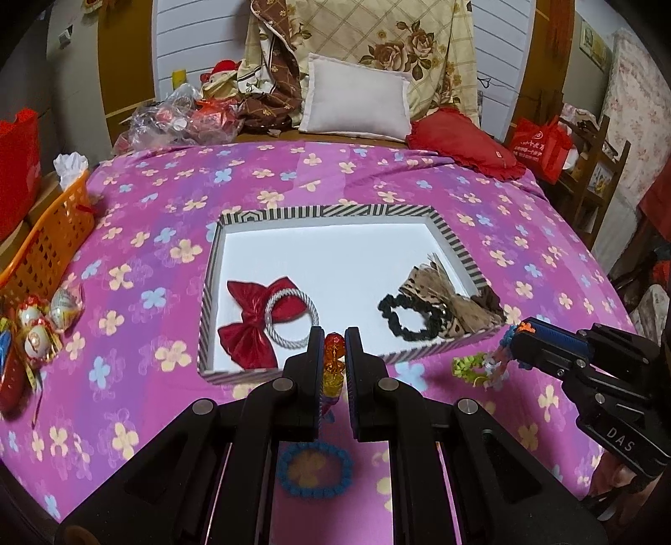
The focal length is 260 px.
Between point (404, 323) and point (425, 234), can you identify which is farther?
point (425, 234)

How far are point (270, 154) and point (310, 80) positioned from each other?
1.594 ft

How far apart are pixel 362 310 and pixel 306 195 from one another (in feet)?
0.748

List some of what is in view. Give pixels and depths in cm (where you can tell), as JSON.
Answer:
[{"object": "grey cord ring", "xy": [268, 320]}, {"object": "blue bead ring", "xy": [314, 469]}, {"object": "colourful flower hair tie", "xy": [482, 367]}, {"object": "orange basket", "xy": [50, 239]}, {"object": "striped-rim box", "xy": [453, 245], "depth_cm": 34.6}, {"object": "orange bead bracelet", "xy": [333, 364]}]

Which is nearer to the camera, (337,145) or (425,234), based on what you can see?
(425,234)

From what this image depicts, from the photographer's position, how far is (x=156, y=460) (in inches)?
1.64

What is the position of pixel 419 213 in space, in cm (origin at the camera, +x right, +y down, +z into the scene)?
(14.1, -9.8, 39.3)

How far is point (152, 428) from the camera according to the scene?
0.170 m

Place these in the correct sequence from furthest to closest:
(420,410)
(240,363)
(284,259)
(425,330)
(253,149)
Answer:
1. (253,149)
2. (284,259)
3. (425,330)
4. (240,363)
5. (420,410)

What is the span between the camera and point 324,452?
184 mm

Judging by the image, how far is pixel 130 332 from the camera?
0.233 meters

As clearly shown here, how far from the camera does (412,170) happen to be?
55.6cm

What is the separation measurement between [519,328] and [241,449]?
158 mm

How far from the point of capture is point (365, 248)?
0.355 m

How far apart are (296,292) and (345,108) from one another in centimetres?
78.1

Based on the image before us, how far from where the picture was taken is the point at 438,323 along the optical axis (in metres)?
0.265

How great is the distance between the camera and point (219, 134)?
665mm

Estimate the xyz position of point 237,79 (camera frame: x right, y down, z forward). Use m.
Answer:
(-0.344, -0.707, 0.695)
